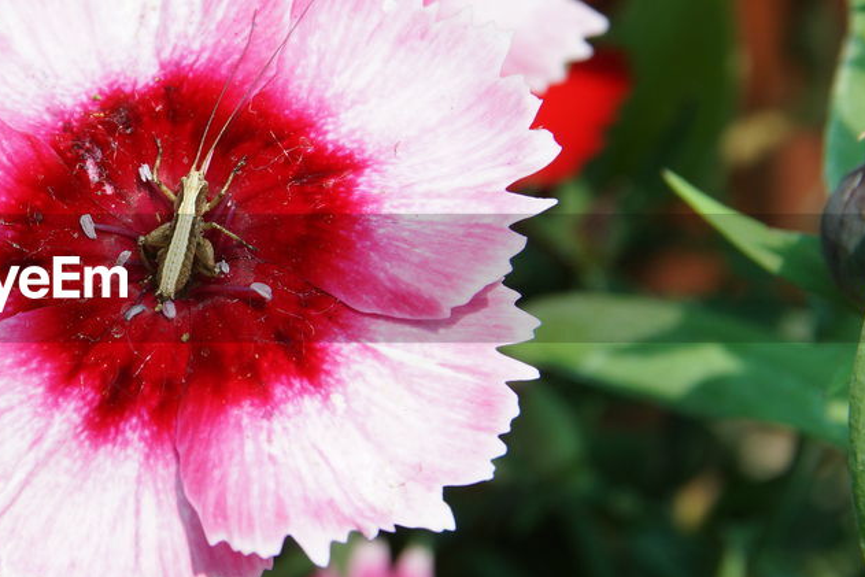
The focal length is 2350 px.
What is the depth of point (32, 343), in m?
0.126
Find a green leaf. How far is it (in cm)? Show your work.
Position in the image: (691, 361)
Opposite edges: (527, 307), (842, 403)
Span in pixels = √((842 − 527)² + (403 − 307)²) = 329 px
Actual span ≈ 2.1 cm
Distance = focal length × actual span ÷ span in pixels = 2350 × 2.1 ÷ 329 = 15.0 cm
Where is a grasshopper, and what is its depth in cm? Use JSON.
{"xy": [193, 204], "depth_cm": 12.7}
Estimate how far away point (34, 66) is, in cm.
12.5
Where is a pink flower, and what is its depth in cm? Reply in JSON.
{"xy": [228, 351], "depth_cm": 12.8}
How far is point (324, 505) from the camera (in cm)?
12.1
